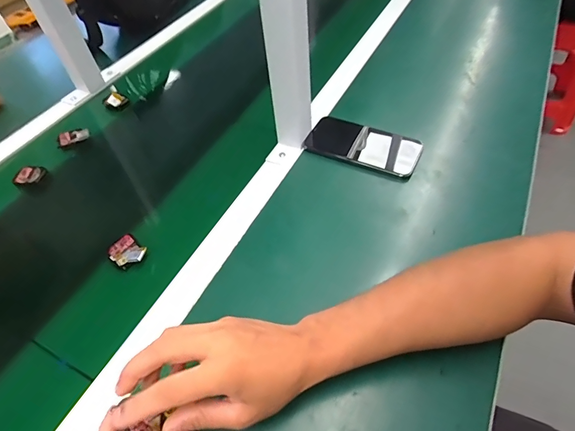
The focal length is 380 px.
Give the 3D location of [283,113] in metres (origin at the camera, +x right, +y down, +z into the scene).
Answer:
(-0.005, -0.141, 0.520)

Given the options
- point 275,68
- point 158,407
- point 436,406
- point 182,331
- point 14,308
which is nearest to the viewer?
point 158,407

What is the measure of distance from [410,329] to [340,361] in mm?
67

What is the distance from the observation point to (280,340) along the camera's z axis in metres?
0.31

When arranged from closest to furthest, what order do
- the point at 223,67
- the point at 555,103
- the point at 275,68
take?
the point at 275,68, the point at 223,67, the point at 555,103

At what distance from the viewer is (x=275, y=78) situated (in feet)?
1.58

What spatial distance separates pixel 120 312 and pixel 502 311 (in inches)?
15.81

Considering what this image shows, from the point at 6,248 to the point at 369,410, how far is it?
77.0 centimetres

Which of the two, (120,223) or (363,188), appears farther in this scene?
(120,223)

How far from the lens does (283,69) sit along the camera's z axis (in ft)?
1.54

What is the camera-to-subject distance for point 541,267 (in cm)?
31.2

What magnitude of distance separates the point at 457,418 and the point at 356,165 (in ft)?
1.03

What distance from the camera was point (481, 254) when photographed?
340 mm

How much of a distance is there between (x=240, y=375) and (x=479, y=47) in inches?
28.70

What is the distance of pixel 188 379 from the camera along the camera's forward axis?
26.1 centimetres

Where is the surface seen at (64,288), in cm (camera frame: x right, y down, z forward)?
(-48.7, 16.0, 82.1)

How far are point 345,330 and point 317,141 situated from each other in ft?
0.98

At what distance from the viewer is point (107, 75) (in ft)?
2.44

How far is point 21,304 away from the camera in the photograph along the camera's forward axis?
0.77 m

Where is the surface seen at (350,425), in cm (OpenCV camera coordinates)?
(5.5, 18.2, 32.7)

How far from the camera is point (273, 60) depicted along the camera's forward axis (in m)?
0.46

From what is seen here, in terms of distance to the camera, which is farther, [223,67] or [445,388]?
[223,67]
